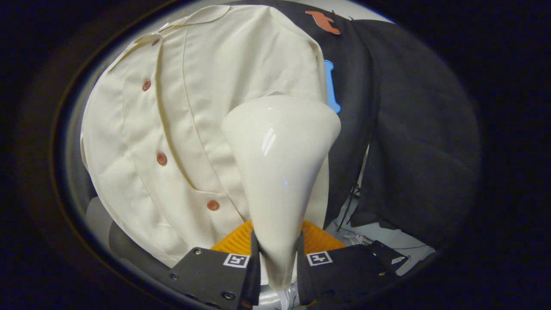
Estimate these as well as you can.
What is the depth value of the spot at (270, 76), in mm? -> The range from the camera to the spot at (270, 76) is 136mm.
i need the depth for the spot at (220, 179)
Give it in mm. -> From where the picture was taken, the spot at (220, 179) is about 151mm away.
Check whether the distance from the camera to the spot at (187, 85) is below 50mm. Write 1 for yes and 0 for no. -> 0
